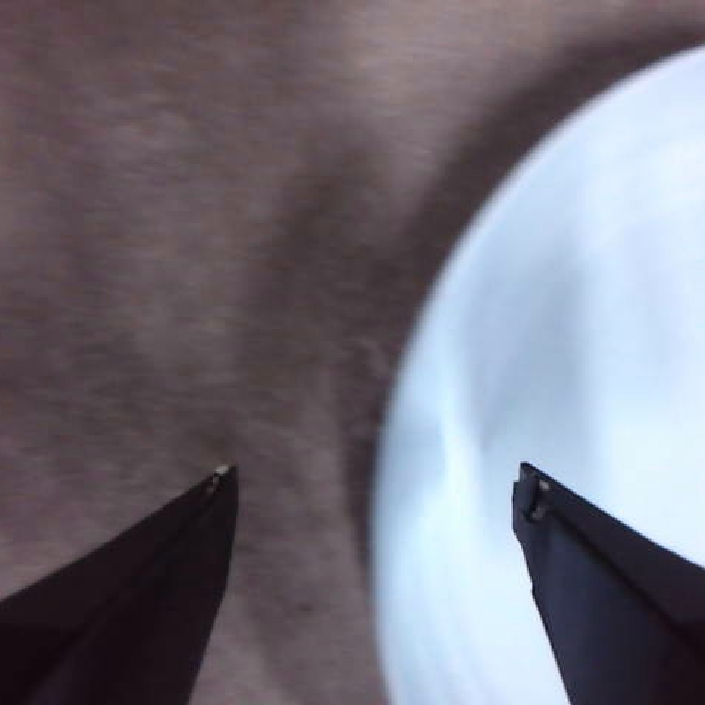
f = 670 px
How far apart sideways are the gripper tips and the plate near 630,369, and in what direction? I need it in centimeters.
6.2 centimetres right
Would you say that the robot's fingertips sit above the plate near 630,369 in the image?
No
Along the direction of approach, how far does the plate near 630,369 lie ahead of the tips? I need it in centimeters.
Approximately 3.7 centimetres
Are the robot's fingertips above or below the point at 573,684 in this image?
Above
